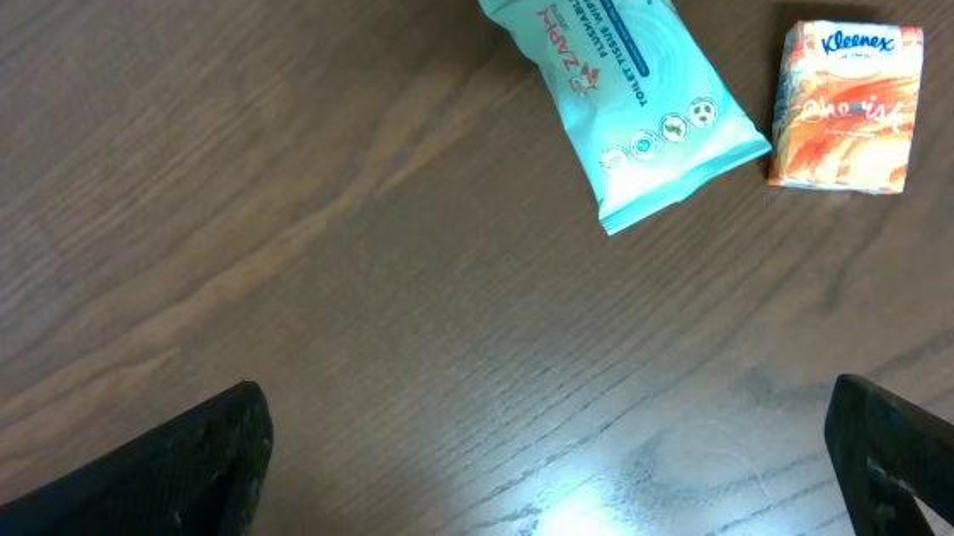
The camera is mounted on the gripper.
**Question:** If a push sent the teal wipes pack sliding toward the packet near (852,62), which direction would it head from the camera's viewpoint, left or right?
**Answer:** Right

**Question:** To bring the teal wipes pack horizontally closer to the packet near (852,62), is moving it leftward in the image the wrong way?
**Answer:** Yes

